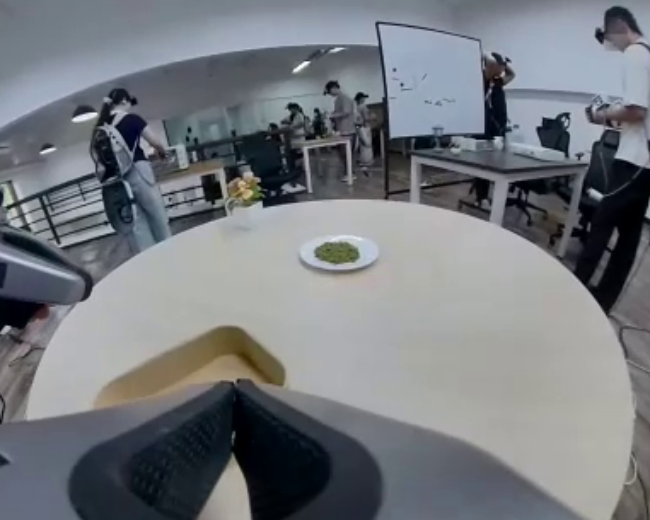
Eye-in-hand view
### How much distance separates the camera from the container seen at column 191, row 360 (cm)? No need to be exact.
24cm.

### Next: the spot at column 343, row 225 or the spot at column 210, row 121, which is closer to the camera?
The spot at column 343, row 225.

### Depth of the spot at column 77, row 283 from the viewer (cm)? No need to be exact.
12cm.

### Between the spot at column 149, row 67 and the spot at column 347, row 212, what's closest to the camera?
The spot at column 347, row 212.

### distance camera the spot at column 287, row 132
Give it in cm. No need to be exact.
374cm.

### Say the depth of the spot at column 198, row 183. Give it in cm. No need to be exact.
350cm.

